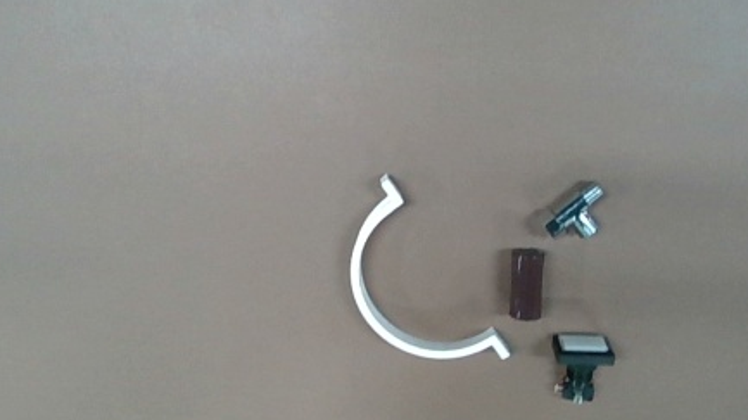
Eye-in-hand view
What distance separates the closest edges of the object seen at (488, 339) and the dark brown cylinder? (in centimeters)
2 cm.
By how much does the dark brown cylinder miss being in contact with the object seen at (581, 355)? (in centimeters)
3 cm.
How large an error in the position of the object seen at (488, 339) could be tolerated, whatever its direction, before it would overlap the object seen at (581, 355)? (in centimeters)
4 cm.
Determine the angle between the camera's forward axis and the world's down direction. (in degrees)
12 deg.
